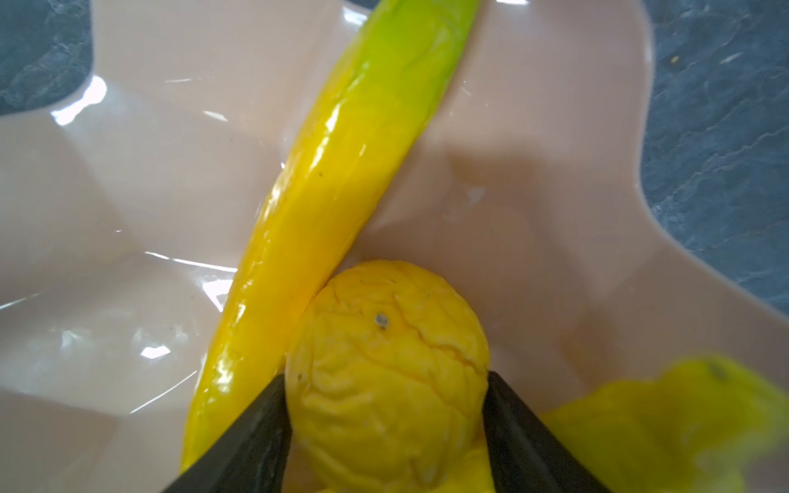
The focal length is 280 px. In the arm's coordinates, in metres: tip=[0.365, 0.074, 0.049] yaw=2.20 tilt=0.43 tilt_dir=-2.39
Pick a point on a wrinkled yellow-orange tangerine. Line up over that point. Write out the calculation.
Wrinkled yellow-orange tangerine: at (384, 376)
Where the gripper would land: (390, 397)
Offset right in the image ≈ -0.001 m
Offset up in the image ≈ 0.018 m
Image right, in the arm's axes = (cos(yaw), sin(yaw)) = (cos(2.20), sin(2.20)) = (-0.589, 0.808)
Image up, in the arm's axes = (-sin(yaw), cos(yaw)) = (-0.808, -0.589)
Move = offset right × image right + offset up × image up = -0.001 × (-0.589, 0.808) + 0.018 × (-0.808, -0.589) = (-0.014, -0.011) m
Goal = tip + move = (0.365, 0.074) + (-0.014, -0.011) = (0.351, 0.063) m
Distance to move = √((-0.014)² + (-0.011)²) = 0.018 m
Lined up before moving (within 0.02 m)? 0.018 < 0.02, so yes
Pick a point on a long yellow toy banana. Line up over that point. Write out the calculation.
Long yellow toy banana: at (324, 204)
Where the gripper would land: (390, 397)
Offset right in the image ≈ -0.019 m
Offset up in the image ≈ 0.061 m
Image right, in the arm's axes = (cos(yaw), sin(yaw)) = (cos(2.20), sin(2.20)) = (-0.589, 0.808)
Image up, in the arm's axes = (-sin(yaw), cos(yaw)) = (-0.808, -0.589)
Move = offset right × image right + offset up × image up = -0.019 × (-0.589, 0.808) + 0.061 × (-0.808, -0.589) = (-0.038, -0.051) m
Goal = tip + move = (0.365, 0.074) + (-0.038, -0.051) = (0.327, 0.023) m
Distance to move = √((-0.038)² + (-0.051)²) = 0.064 m
Lined up before moving (within 0.02 m)? 0.064 ≥ 0.02, so no
